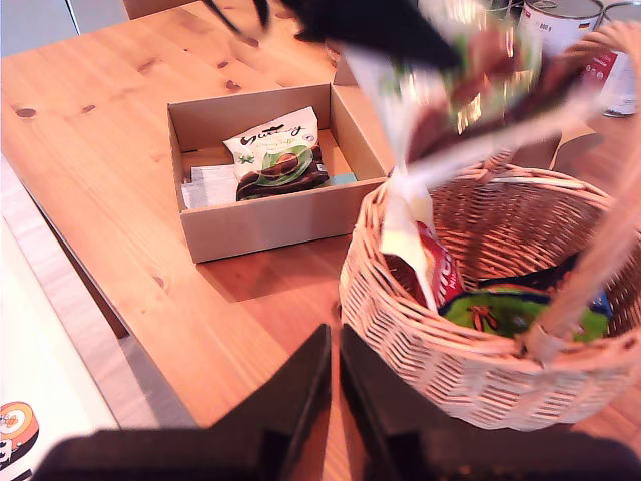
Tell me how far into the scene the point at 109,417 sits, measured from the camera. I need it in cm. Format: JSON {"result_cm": 33.1}
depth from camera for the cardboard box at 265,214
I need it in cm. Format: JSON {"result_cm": 41.3}
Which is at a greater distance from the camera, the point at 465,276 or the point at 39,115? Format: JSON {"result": "point at 39,115"}
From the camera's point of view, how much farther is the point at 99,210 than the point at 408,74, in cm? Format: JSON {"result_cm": 26.5}
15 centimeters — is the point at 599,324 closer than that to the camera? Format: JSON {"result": false}
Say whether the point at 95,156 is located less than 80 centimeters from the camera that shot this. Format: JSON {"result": true}
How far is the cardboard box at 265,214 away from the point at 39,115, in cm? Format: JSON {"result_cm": 44.0}
